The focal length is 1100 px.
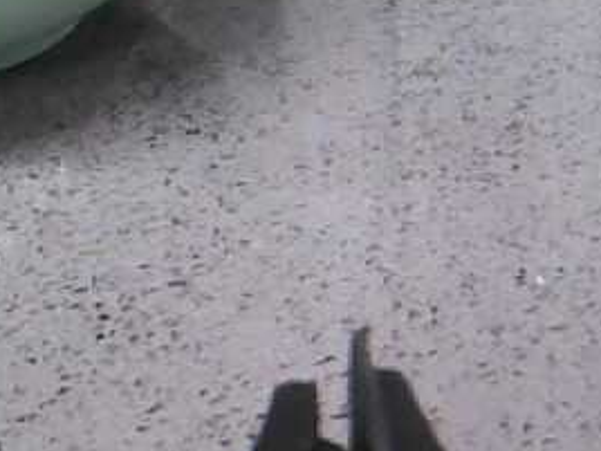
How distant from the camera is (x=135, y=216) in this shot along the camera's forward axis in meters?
0.248

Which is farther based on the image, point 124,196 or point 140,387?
point 124,196

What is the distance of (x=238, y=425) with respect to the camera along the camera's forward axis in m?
0.195

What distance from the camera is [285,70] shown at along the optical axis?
0.976ft

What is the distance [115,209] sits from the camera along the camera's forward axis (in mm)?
250

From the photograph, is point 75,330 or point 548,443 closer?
point 548,443

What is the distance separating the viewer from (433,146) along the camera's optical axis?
261mm

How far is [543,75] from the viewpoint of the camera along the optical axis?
0.933ft

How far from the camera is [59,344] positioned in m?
0.216

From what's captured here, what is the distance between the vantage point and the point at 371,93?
0.284 m

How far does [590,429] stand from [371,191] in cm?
8.0

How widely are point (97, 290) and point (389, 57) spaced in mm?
113

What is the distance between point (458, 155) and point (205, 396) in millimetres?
90

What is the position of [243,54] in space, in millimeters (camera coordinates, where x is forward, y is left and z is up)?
(306, 16, 48)

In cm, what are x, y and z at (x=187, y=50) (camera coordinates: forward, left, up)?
(31.0, 3.2, 4.9)

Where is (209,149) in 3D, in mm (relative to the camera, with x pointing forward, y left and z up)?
(268, 22, 19)

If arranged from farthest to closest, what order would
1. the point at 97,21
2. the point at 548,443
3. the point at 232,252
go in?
the point at 97,21
the point at 232,252
the point at 548,443

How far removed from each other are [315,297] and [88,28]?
0.145 meters

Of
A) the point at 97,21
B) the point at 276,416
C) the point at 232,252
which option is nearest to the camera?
the point at 276,416

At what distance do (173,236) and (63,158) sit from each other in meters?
0.045

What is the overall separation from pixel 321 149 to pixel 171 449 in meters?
0.095

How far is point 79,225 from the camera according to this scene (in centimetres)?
24.7
